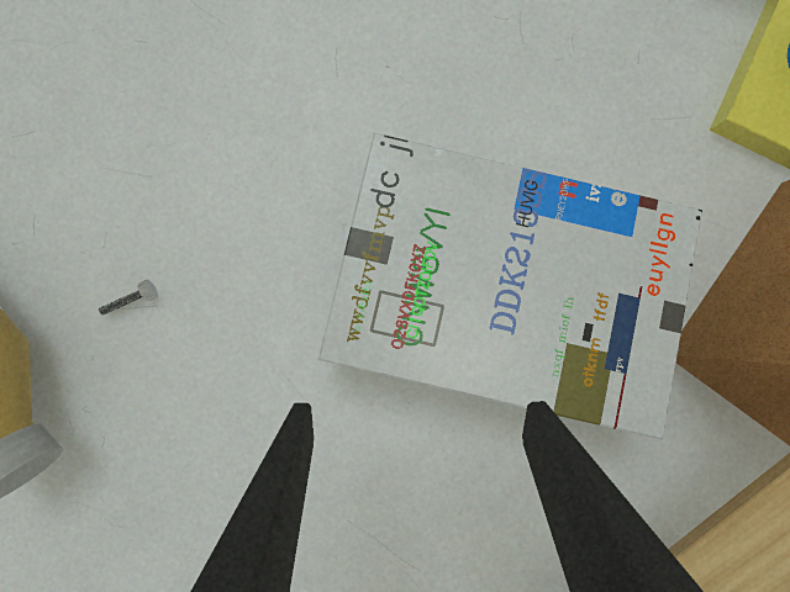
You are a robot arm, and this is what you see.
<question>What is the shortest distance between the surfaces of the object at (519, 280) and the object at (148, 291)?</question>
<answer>8.6 centimeters.</answer>
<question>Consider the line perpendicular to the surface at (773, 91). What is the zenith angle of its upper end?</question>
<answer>0 deg.</answer>
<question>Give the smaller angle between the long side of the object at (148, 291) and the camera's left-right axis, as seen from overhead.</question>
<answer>25 deg.</answer>
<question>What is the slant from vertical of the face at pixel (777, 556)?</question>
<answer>67 deg.</answer>
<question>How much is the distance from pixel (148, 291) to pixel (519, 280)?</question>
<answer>16.5 centimeters.</answer>
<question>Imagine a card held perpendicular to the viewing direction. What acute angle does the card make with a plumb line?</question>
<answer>85 deg.</answer>
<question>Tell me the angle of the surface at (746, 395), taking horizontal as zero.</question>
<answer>90 deg.</answer>
